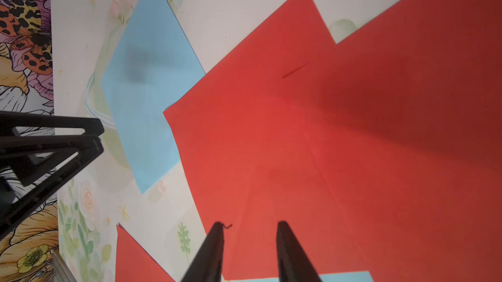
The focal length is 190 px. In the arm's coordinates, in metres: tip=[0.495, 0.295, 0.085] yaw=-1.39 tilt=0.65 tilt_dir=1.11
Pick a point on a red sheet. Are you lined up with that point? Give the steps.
Red sheet: pixel (374, 146)
Spot straight below the gripper: (298, 176)
Offset right in the image: about 0.052 m
Offset up in the image: about 0.030 m
Image right, in the arm's axes = (cos(yaw), sin(yaw)) = (cos(-1.39), sin(-1.39)) = (0.180, -0.984)
Image up, in the arm's axes = (-sin(yaw), cos(yaw)) = (0.984, 0.180)
Move = offset right * image right + offset up * image up = 0.052 * (0.180, -0.984) + 0.030 * (0.984, 0.180) = (0.039, -0.046) m
Goal = tip + move = (0.495, 0.295) + (0.039, -0.046) = (0.534, 0.249) m
Distance to move = sqrt(0.039^2 + (-0.046)^2) = 0.060 m
Lined up (within 0.02 m)? 0.060 >= 0.02, so no
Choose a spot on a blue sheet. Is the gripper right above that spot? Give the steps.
Blue sheet: pixel (155, 68)
Spot straight below the gripper: (298, 176)
Offset right in the image: about -0.191 m
Offset up in the image: about 0.096 m
Image right, in the arm's axes = (cos(yaw), sin(yaw)) = (cos(-1.39), sin(-1.39)) = (0.180, -0.984)
Image up, in the arm's axes = (-sin(yaw), cos(yaw)) = (0.984, 0.180)
Move = offset right * image right + offset up * image up = -0.191 * (0.180, -0.984) + 0.096 * (0.984, 0.180) = (0.060, 0.205) m
Goal = tip + move = (0.495, 0.295) + (0.060, 0.205) = (0.555, 0.500) m
Distance to move = sqrt(0.060^2 + 0.205^2) = 0.214 m
Lined up (within 0.02 m)? 0.214 >= 0.02, so no
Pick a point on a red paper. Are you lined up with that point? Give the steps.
Red paper: pixel (136, 267)
Spot straight below the gripper: (298, 176)
Offset right in the image: about -0.264 m
Offset up in the image: about -0.198 m
Image right, in the arm's axes = (cos(yaw), sin(yaw)) = (cos(-1.39), sin(-1.39)) = (0.180, -0.984)
Image up, in the arm's axes = (-sin(yaw), cos(yaw)) = (0.984, 0.180)
Move = offset right * image right + offset up * image up = -0.264 * (0.180, -0.984) + (-0.198) * (0.984, 0.180) = (-0.242, 0.224) m
Goal = tip + move = (0.495, 0.295) + (-0.242, 0.224) = (0.253, 0.519) m
Distance to move = sqrt((-0.242)^2 + 0.224^2) = 0.330 m
Lined up (within 0.02 m)? 0.330 >= 0.02, so no
